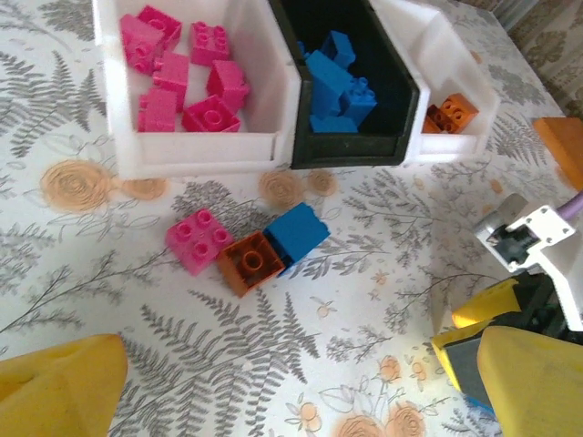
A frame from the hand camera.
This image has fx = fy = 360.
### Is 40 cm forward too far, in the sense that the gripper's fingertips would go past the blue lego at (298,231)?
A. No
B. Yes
B.

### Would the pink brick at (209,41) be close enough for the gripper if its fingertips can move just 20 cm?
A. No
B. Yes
A.

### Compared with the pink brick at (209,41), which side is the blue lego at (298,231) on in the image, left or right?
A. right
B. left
A.

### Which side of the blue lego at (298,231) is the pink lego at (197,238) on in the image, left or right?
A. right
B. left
B.

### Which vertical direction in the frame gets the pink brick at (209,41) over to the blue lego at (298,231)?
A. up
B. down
B.

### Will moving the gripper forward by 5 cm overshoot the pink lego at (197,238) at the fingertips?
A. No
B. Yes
A.

